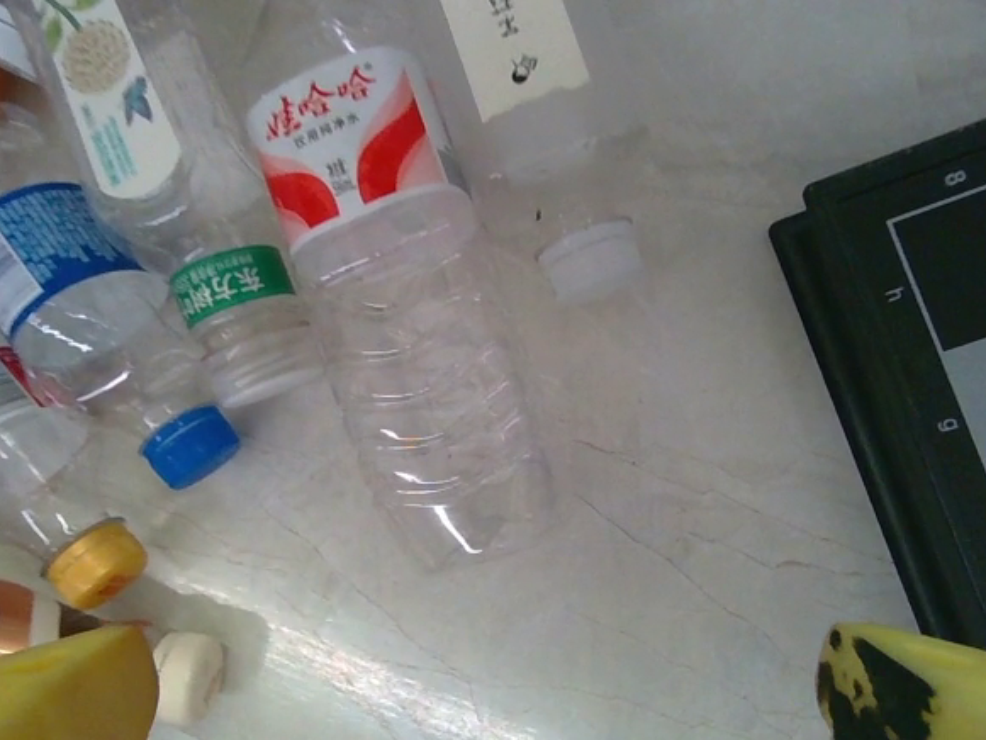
Would tapping the blue-capped bottle at (194, 445) from the right move it closer to the middle of the image?
=> no
With 12 o'clock as straight ahead, which is closer to the direction of the yellow cap at (95, 564) for a viewer at the camera looking where it looks: 9 o'clock or 3 o'clock?
=> 9 o'clock
